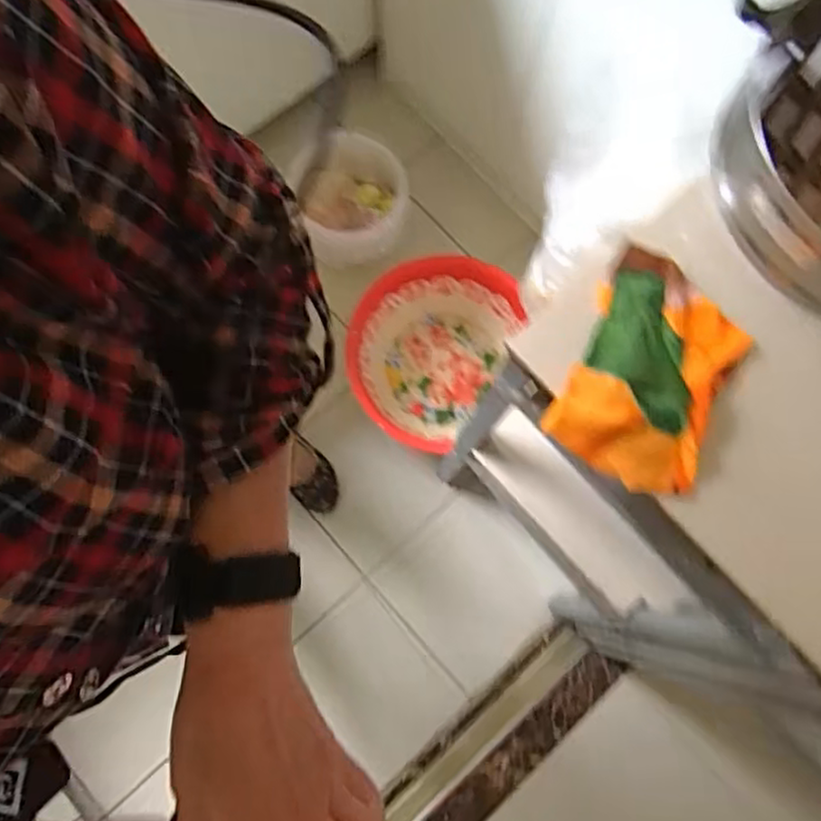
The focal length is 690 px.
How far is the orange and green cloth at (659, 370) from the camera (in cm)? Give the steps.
Edges: (683, 273), (592, 468)
True size ≈ 17.6 cm
Size in pixels = √((683 - 592)² + (468 - 273)²) = 215 px
Depth = focal length × true size / size in pixels = 690 × 17.6 / 215 = 56.5 cm
